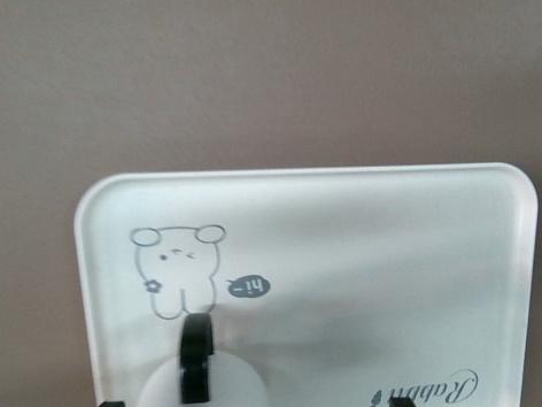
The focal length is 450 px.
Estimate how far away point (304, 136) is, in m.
0.291
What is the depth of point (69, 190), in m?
0.278
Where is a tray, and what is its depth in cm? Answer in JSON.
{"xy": [365, 284], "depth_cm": 31.7}
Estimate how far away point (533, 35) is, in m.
0.299
